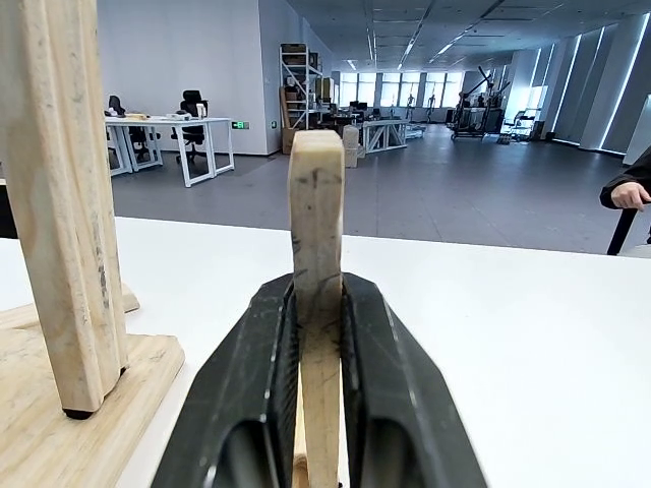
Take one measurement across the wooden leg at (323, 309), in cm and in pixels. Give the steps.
Actual span ≈ 1.1 cm
Endpoints: (297, 309), (340, 309)
Span in the image = 340 - 297 = 43 px
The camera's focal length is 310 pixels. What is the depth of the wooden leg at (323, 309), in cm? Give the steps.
Depth = focal length · actual span / span in the image = 310 · 1.1 / 43 = 7.9 cm
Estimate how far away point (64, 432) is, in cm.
16.7
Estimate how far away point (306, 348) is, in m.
0.088
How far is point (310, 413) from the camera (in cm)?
10.1
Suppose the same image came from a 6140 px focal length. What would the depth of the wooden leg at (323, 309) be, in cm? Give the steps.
Depth = focal length · actual span / span in the image = 6140 · 1.1 / 43 = 157.1 cm
